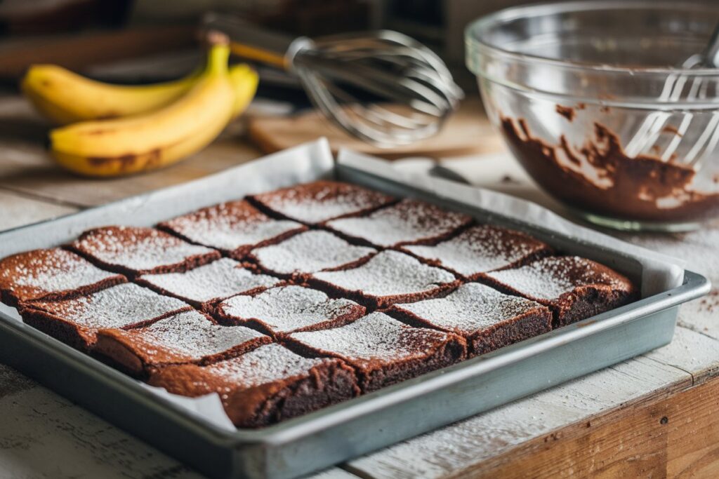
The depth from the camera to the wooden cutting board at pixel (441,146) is 44.8 inches.
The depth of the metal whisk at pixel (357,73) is 43.8 inches.
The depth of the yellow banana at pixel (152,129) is 42.7 inches.
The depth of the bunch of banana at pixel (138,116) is 44.9 inches.
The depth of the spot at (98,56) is 57.4 inches.
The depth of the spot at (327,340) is 31.2 inches.
